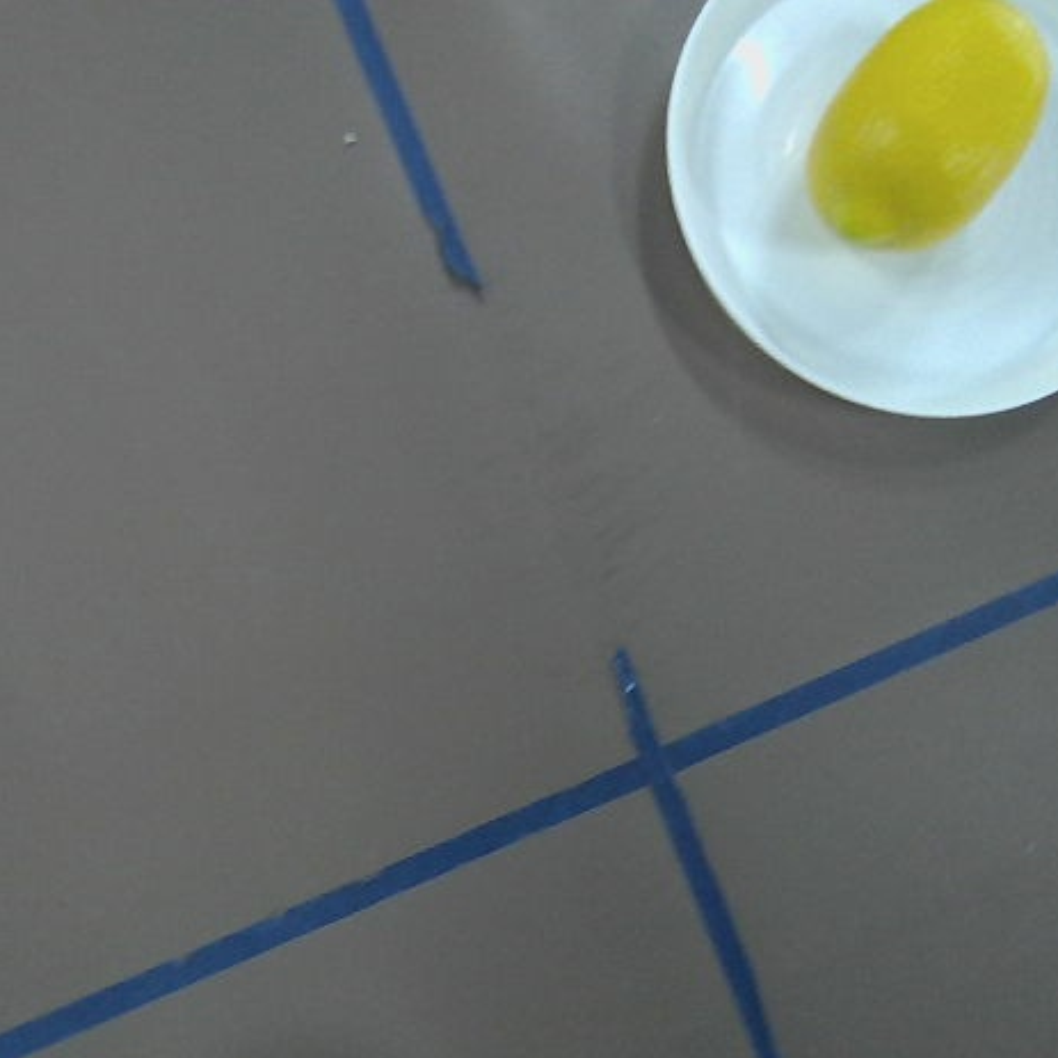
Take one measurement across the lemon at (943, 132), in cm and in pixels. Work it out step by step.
Actual span: about 6.0 cm
Edges: (859, 67), (1003, 179)
Span in pixels = sqrt((1003 - 859)^2 + (179 - 67)^2) = 182 px
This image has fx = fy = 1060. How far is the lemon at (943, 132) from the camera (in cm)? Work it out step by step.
Depth = focal length * actual span / span in pixels = 1060 * 6.0 / 182 = 34.9 cm
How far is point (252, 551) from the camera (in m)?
0.352
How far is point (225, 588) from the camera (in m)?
0.350
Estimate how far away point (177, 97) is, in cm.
36.4
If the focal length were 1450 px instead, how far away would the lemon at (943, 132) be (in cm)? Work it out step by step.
Depth = focal length * actual span / span in pixels = 1450 * 6.0 / 182 = 47.8 cm
